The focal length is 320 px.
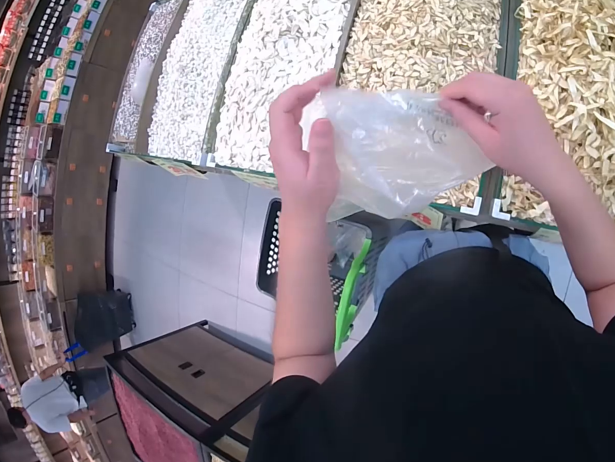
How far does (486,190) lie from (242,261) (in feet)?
5.22

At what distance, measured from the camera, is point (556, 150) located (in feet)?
0.70

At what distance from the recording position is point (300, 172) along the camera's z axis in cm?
29.0

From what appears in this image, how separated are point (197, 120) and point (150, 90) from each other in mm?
327

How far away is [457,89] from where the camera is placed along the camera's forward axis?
242mm

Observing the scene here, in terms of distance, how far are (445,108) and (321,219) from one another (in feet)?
0.55

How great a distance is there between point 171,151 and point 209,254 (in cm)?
113.6

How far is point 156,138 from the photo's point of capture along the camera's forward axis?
1.06 m

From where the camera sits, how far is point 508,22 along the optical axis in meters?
0.55

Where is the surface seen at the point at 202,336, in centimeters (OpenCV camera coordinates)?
(-60.7, 57.7, 164.3)

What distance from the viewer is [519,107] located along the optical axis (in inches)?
8.29

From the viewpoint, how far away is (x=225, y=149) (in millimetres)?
870

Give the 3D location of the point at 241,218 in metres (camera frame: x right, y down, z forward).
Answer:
(-0.404, -0.075, 1.904)

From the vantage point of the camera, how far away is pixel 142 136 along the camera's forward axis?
41.82 inches

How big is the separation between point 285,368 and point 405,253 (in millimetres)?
418

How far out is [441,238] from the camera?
65.4 centimetres

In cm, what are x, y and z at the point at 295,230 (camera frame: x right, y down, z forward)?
(-1.3, -0.1, 33.9)
